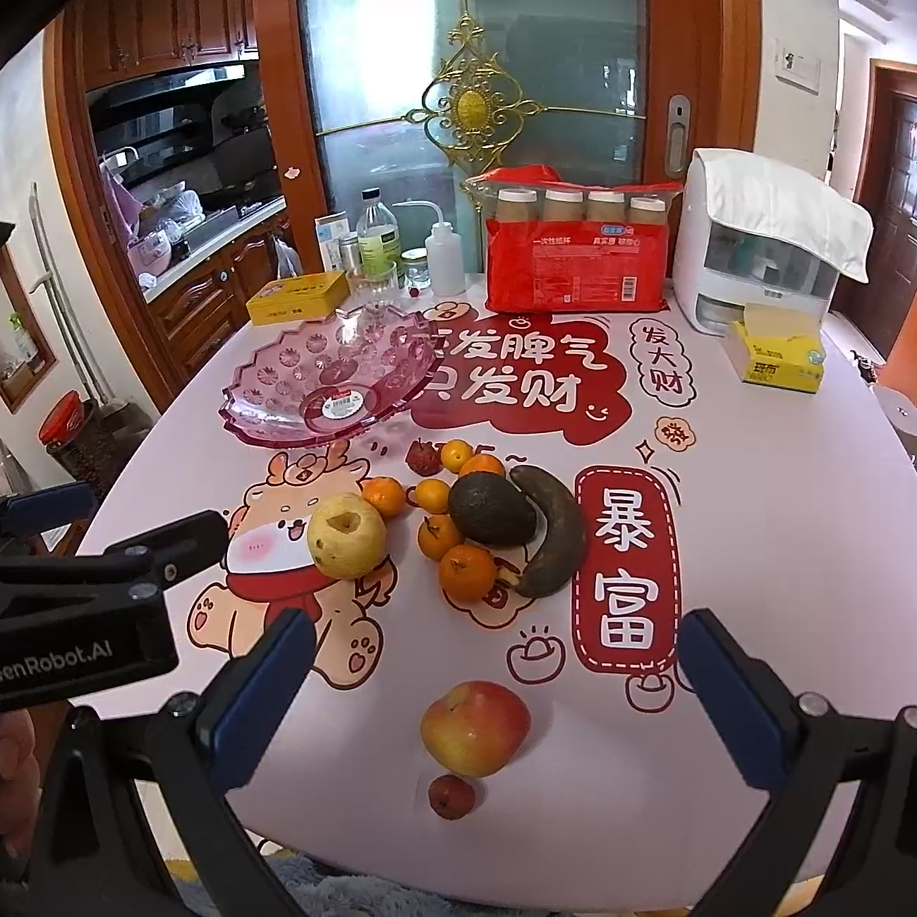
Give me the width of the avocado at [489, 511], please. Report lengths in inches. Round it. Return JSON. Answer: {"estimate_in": 3}
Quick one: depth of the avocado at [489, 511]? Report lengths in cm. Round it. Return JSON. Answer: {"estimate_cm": 33}
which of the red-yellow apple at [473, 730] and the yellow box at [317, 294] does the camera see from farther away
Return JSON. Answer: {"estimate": "yellow box"}
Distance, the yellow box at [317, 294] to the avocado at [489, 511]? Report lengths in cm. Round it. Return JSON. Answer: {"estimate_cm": 55}
